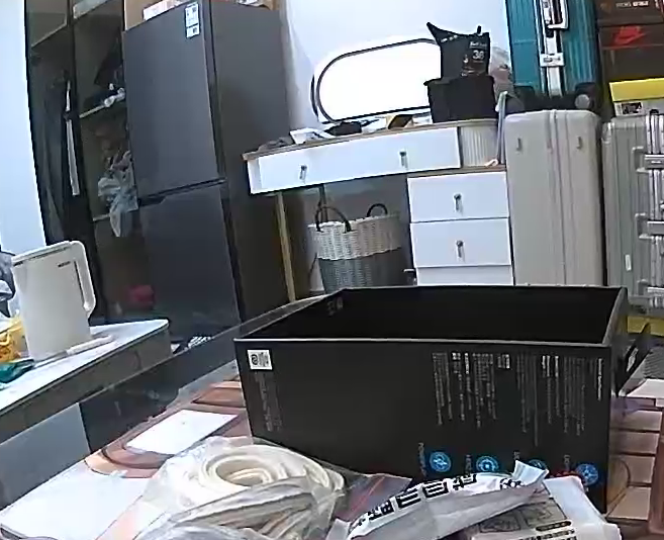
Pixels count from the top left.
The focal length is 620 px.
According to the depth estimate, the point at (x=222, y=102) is 2.5 metres from the camera.
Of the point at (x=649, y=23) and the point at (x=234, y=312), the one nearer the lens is the point at (x=649, y=23).
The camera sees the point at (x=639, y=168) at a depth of 1.7 metres.
